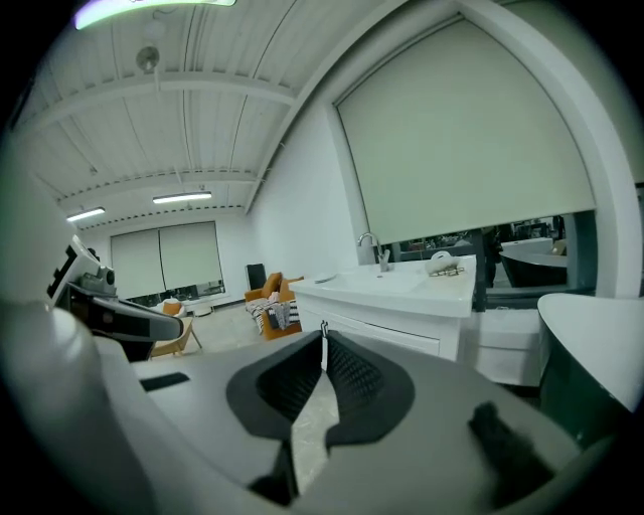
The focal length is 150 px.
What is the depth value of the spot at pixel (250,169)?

105.8 inches

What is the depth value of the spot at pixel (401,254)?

45.3 inches

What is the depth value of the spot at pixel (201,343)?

69.0 inches

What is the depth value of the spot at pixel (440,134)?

26.1 inches

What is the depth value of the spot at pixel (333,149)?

47.5 inches

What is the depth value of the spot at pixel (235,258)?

165.1 inches

